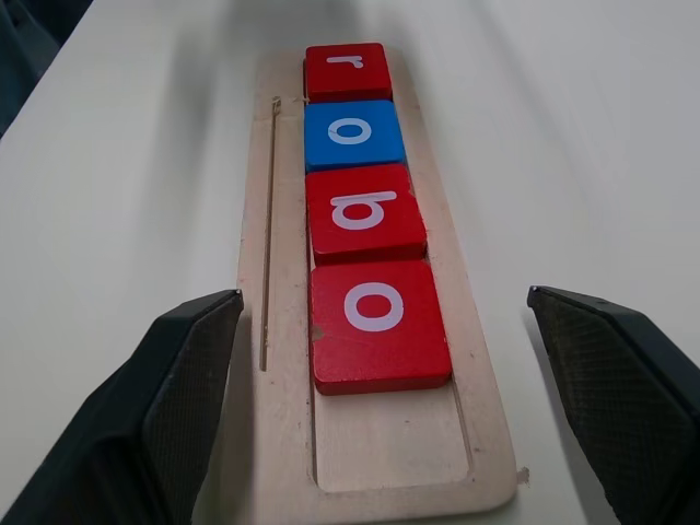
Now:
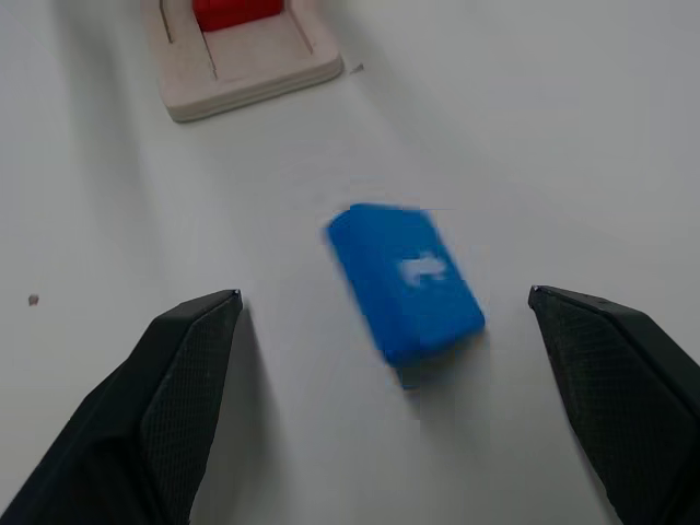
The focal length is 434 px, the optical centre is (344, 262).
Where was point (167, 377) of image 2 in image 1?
on the gripper
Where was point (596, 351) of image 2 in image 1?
on the gripper
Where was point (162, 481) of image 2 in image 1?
on the gripper
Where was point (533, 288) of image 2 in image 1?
on the gripper
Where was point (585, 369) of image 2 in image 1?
on the gripper
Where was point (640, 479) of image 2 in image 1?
on the gripper
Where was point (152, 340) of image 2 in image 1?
on the gripper
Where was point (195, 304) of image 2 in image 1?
on the gripper
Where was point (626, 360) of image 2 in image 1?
on the gripper
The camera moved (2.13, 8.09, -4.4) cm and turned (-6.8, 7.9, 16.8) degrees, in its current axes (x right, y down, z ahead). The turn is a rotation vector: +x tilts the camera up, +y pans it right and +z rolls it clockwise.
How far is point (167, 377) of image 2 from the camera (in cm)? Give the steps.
Same point in image 1: it moves with the camera, so can't triangulate
Depth ≈ 6.3 cm
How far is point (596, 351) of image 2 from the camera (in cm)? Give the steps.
Same point in image 1: it moves with the camera, so can't triangulate
Depth ≈ 7.6 cm
